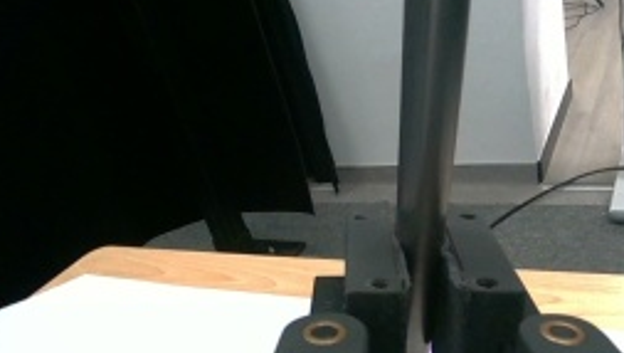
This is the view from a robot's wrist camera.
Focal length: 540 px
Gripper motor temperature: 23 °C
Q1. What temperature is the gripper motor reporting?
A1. The gripper motor is reporting 23 °C.

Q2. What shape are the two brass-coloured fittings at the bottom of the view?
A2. They are ring-shaped.

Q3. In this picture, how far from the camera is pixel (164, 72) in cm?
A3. 145.9 cm.

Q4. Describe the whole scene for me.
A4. A black gripper is in front of a light wooden table with a white sheet-like surface on it. Black fabric hangs on the left, and a pale wall stands behind the table. A dark cable runs above the carpet on the right.

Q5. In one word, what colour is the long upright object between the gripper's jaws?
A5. Grey

